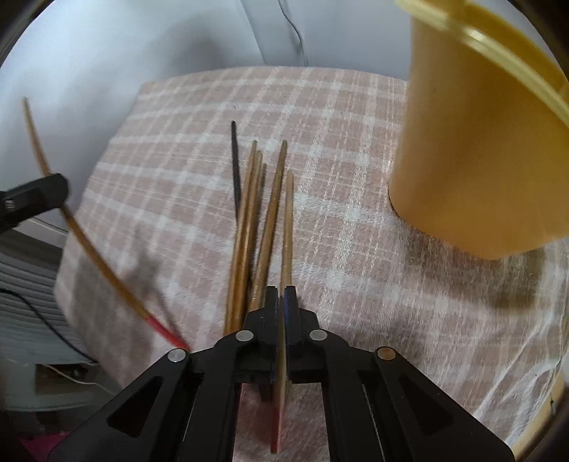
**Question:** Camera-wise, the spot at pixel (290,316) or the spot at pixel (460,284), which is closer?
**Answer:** The spot at pixel (290,316).

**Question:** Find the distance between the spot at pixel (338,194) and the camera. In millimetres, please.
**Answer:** 154 mm.

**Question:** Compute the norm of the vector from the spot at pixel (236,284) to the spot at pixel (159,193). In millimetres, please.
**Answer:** 129 mm.

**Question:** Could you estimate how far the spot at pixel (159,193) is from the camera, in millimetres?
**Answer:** 194 mm.

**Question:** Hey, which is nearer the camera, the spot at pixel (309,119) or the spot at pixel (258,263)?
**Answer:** The spot at pixel (258,263).

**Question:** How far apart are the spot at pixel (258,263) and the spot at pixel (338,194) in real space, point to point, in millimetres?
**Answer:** 76 mm.

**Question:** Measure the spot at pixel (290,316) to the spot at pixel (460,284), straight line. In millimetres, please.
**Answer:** 125 mm.

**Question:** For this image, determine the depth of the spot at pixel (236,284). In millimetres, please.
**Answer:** 145 mm.

